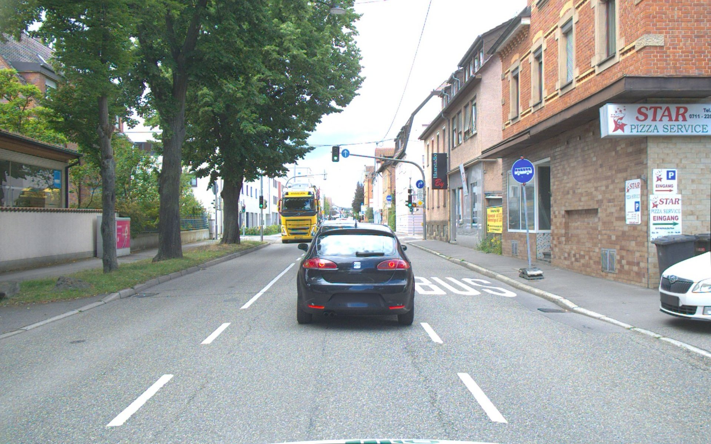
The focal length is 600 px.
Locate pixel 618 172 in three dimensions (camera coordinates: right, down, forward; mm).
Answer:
(5821, -992, 13518)

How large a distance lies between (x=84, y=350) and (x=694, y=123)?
11642 mm

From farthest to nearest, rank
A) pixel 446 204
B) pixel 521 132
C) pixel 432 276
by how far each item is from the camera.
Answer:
pixel 446 204 > pixel 521 132 > pixel 432 276

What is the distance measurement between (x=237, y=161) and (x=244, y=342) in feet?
74.6

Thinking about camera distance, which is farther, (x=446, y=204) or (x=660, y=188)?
(x=446, y=204)

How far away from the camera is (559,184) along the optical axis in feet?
56.2

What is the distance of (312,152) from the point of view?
32.1 meters

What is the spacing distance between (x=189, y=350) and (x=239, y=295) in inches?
207

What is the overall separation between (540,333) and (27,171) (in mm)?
24383

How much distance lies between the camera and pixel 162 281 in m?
15.6

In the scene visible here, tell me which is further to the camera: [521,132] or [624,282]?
[521,132]

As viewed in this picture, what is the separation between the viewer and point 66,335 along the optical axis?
8.57 m

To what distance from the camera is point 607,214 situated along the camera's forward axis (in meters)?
14.1

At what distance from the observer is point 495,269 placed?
17411mm

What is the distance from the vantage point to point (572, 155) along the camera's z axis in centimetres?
1627

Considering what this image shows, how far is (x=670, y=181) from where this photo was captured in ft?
40.0

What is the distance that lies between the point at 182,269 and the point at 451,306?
9.97 meters

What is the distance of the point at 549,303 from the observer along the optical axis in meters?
11.6

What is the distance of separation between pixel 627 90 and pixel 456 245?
20502 mm

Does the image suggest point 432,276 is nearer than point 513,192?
Yes

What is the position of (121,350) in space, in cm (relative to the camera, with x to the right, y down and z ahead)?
(-293, 154, 729)

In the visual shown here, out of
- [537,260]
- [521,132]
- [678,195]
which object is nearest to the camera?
[678,195]

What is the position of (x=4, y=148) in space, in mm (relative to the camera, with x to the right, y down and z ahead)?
(-12646, -2347, 21175)
